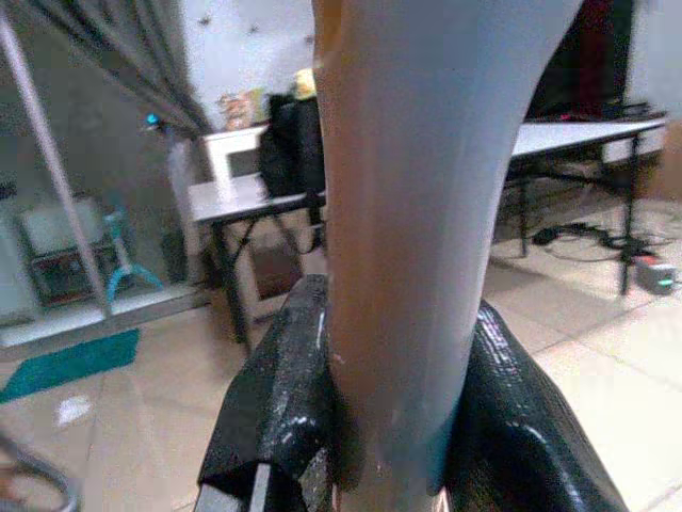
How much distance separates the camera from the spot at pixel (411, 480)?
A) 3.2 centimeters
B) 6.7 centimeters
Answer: B
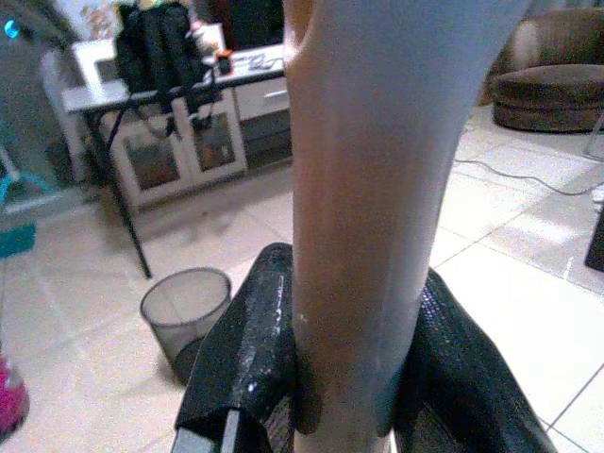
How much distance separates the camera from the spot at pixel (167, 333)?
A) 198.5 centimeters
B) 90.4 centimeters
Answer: B
